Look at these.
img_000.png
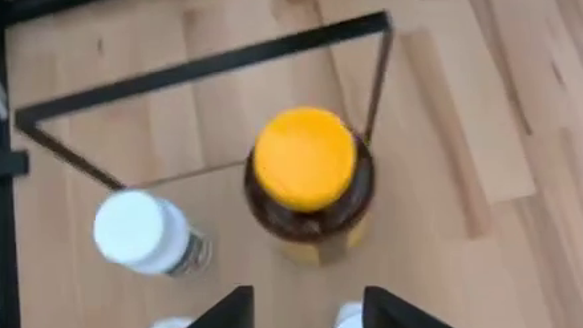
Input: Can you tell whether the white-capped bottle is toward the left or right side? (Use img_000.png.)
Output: left
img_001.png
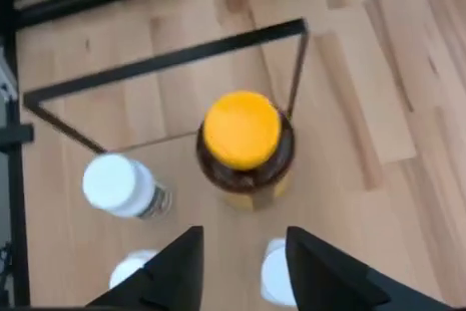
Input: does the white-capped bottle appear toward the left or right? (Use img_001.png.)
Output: left
